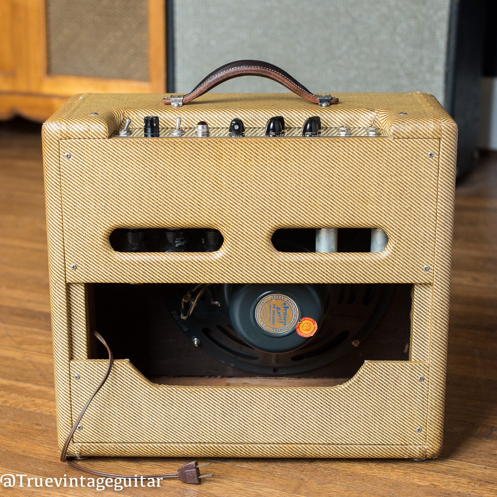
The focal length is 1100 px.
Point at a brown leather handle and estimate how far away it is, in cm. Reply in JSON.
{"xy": [248, 70], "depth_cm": 139.8}
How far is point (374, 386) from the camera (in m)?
1.414
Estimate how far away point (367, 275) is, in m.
1.361
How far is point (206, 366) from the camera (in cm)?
156.2
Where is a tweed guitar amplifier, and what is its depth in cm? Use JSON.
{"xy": [251, 272], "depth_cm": 136.4}
